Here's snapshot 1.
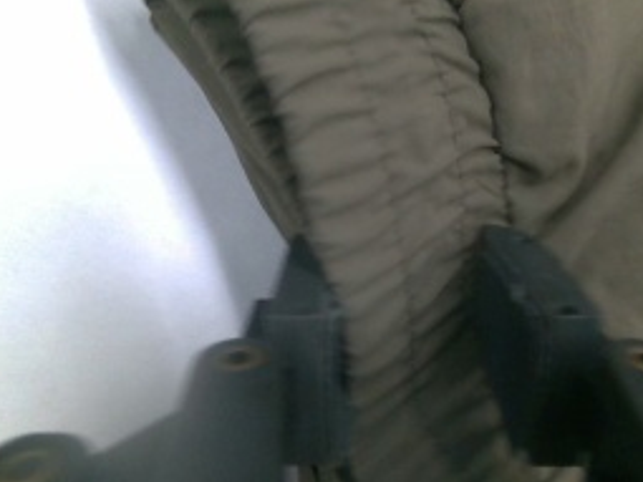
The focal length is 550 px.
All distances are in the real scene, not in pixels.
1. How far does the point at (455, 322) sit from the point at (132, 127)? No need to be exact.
The distance separating the point at (132, 127) and the point at (455, 322) is roughly 7 cm.
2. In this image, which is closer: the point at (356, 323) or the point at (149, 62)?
Between the point at (356, 323) and the point at (149, 62), the one more in the foreground is the point at (356, 323).
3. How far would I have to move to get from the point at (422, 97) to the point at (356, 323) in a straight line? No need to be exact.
A straight line from the point at (422, 97) to the point at (356, 323) would be 4 cm long.
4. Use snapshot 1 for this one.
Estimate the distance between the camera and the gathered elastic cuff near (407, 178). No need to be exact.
The image puts the gathered elastic cuff near (407, 178) at a depth of 9 cm.
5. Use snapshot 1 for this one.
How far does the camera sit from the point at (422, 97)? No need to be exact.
By my estimate, the point at (422, 97) is 9 cm from the camera.
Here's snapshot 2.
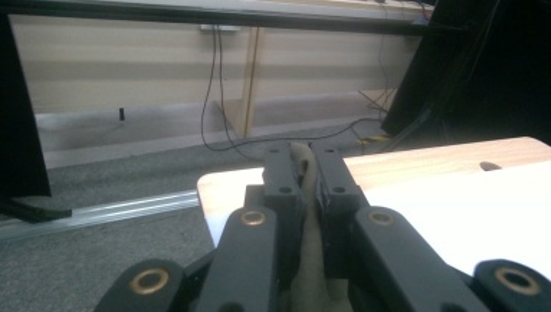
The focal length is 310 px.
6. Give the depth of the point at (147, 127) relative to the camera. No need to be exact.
Along the camera's viewing axis, the point at (147, 127) is 161 cm out.
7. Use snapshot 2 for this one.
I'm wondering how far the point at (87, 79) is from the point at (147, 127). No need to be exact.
The point at (87, 79) lies at a distance from the point at (147, 127) of about 47 cm.
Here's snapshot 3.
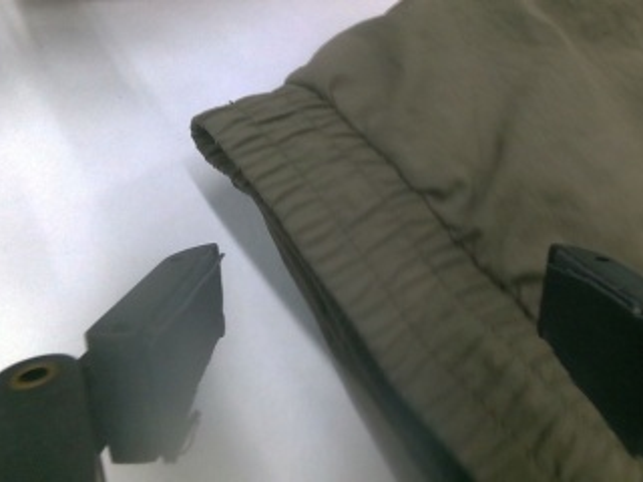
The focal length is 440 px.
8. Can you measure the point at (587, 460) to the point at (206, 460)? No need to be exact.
A straight line from the point at (587, 460) to the point at (206, 460) would be 11 cm long.
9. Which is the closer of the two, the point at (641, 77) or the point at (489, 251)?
Between the point at (641, 77) and the point at (489, 251), the one closer to the camera is the point at (489, 251).
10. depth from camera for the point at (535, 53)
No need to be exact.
Along the camera's viewing axis, the point at (535, 53) is 18 cm out.
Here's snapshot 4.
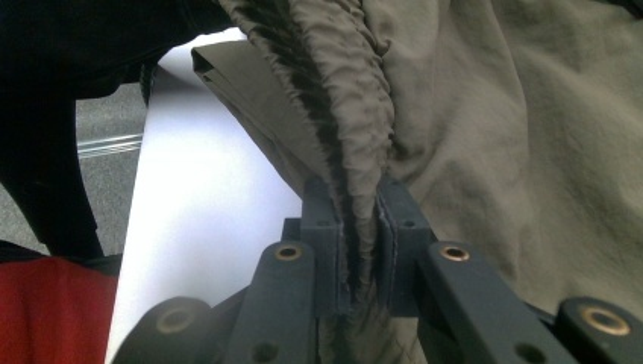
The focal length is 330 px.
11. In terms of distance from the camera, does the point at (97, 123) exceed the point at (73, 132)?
Yes.
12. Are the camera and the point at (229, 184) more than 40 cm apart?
No.
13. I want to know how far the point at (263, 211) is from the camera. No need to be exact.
Measured from the camera, the point at (263, 211) is 21 cm away.
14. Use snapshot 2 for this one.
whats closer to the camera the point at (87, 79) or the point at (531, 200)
The point at (87, 79) and the point at (531, 200) differ in depth, and the closer of them is the point at (531, 200).
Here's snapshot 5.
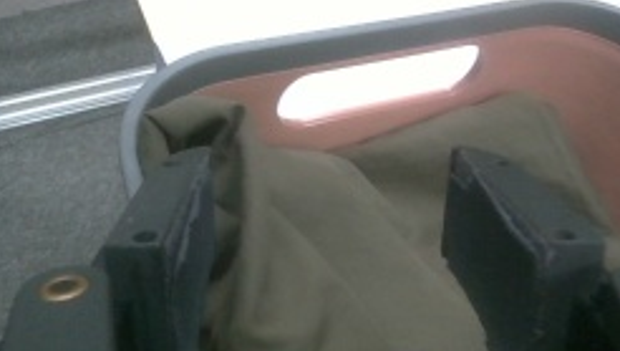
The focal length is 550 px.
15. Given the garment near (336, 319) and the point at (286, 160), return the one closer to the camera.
Weighing the garment near (336, 319) against the point at (286, 160) for camera distance, the nearer is the garment near (336, 319).
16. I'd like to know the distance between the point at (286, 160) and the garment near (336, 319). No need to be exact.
The segment joining the point at (286, 160) and the garment near (336, 319) has a length of 7 cm.
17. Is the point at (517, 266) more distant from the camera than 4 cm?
Yes.
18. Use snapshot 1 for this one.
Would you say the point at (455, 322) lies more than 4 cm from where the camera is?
Yes.
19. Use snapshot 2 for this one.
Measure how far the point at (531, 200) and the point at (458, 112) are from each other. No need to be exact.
Taking depth into account, the point at (531, 200) and the point at (458, 112) are 123 cm apart.
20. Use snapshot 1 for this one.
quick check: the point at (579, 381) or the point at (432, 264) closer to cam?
Between the point at (579, 381) and the point at (432, 264), the one more in the foreground is the point at (579, 381).
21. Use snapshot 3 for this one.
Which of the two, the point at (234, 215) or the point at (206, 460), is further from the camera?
Depth comparison of the point at (234, 215) and the point at (206, 460): the farther is the point at (234, 215).
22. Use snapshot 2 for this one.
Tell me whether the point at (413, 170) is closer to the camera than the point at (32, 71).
Yes.
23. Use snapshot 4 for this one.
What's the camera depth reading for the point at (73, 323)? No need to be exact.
The depth at the point at (73, 323) is 26 cm.
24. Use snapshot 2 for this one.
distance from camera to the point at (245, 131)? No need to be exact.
The point at (245, 131) has a depth from the camera of 168 cm.
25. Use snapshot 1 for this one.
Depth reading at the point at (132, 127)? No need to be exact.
The point at (132, 127) is at a depth of 11 cm.
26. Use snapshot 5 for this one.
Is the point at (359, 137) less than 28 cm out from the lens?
Yes.
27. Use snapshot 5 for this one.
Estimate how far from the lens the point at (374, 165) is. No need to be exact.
Along the camera's viewing axis, the point at (374, 165) is 21 cm out.
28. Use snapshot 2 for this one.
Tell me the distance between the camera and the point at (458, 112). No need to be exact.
The camera sees the point at (458, 112) at a depth of 158 cm.
